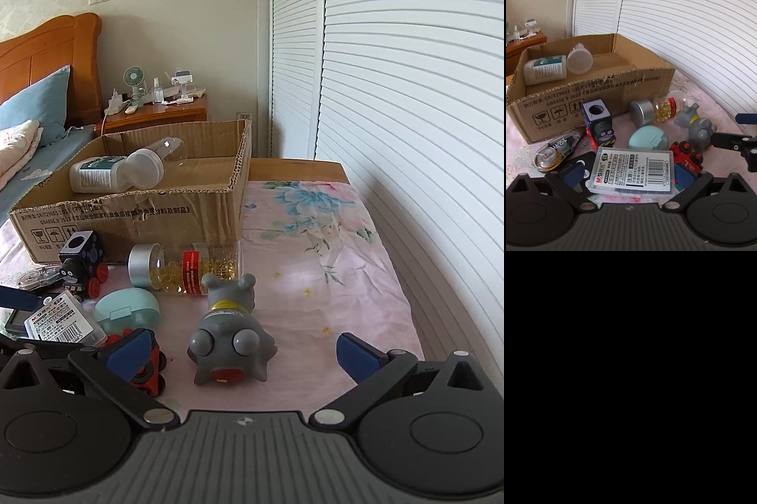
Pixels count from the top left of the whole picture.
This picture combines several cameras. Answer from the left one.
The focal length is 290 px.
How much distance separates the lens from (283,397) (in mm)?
174

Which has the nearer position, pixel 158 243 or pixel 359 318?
pixel 359 318

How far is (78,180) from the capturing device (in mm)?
334

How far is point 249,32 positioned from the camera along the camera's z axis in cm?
115.4

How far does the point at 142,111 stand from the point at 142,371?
1191 mm

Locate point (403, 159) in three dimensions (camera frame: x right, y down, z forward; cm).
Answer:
(24.2, -14.9, 39.9)

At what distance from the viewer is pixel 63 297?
0.700ft

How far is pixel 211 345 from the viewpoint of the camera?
0.171 meters

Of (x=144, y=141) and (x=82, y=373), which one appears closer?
(x=82, y=373)

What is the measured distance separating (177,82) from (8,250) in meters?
1.074

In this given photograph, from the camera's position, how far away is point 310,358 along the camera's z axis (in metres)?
0.195

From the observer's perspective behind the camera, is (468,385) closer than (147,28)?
Yes

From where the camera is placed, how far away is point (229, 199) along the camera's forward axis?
0.744ft

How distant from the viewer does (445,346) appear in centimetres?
33.0

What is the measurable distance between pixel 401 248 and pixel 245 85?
4.234ft

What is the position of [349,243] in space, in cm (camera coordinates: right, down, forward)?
(10.0, -0.9, 28.7)

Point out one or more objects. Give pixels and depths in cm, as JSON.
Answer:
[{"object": "grey toy animal", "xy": [232, 342], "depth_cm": 17.1}]

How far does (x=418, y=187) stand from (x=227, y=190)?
0.313m
